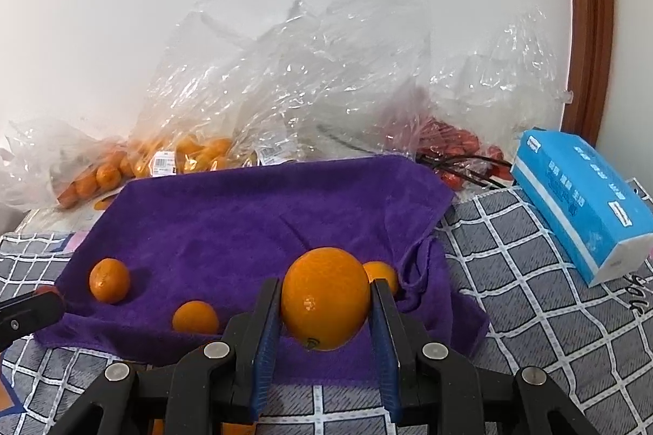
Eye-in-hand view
Operator: At a constant speed, which of the large orange seen at (327, 290) or the blue tissue pack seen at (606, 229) would the camera reach later if heading straight for it?
Robot: The blue tissue pack.
Operator: With only the camera's flash lighting them and equally reflective surfaces, which should I tell someone will look dimmer, the blue tissue pack or the large orange seen at (327, 290)?
Robot: The blue tissue pack.
Operator: Measuring x from the photo's centre, increasing to the right, is the blue tissue pack's horizontal error positive or negative?
Robot: Positive.
Operator: When swapping the blue tissue pack and the large orange seen at (327, 290), which object travels toward the right of the frame: the large orange seen at (327, 290) or the blue tissue pack?
Robot: The large orange.
Operator: Pulling the purple terry towel tray seen at (207, 236) toward the side edge of the photo it's closest to: right or left?
Robot: Left.
